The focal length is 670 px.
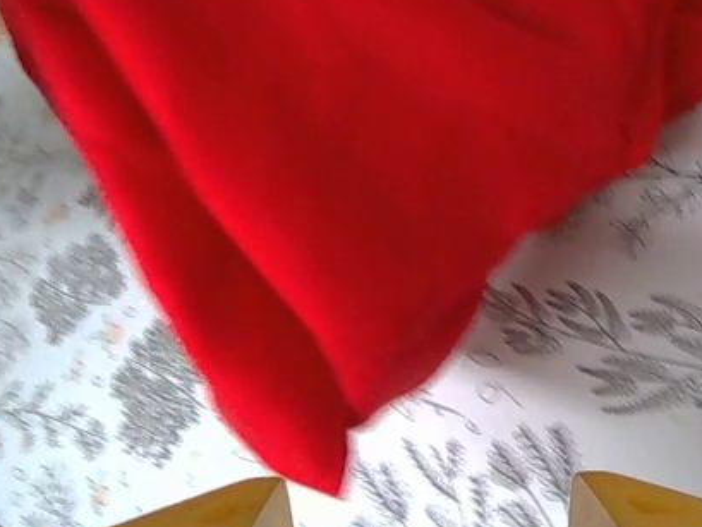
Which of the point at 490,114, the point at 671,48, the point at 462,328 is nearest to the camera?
the point at 490,114

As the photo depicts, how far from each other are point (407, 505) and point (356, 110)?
0.142 m

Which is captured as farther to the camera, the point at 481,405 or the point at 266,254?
the point at 481,405

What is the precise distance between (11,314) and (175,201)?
0.311 meters

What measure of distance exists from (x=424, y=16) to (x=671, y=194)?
11.2 centimetres

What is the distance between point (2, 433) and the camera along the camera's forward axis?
0.356 meters

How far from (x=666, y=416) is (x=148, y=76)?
15.4cm

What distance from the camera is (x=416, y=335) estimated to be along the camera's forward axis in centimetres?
13.4

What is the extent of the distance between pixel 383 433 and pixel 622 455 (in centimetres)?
7.9

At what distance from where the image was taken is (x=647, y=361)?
7.15 inches

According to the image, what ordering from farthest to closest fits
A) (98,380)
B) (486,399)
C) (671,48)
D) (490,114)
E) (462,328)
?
(98,380) → (486,399) → (671,48) → (462,328) → (490,114)

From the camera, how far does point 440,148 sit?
0.415ft

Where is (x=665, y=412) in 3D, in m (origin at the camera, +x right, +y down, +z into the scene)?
(0.086, 0.041, 0.176)

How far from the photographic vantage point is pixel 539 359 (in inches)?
7.90

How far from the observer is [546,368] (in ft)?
0.652

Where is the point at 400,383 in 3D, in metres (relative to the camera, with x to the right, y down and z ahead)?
(0.011, 0.026, 0.145)

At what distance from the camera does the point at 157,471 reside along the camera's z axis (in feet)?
0.932

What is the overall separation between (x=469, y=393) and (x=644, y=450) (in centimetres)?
5.6

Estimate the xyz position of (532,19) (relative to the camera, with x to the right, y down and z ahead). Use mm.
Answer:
(38, -51, 135)

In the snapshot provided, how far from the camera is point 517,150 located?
0.133 meters

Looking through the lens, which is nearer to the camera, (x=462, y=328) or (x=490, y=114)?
(x=490, y=114)

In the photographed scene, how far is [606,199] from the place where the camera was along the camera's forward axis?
0.201 metres
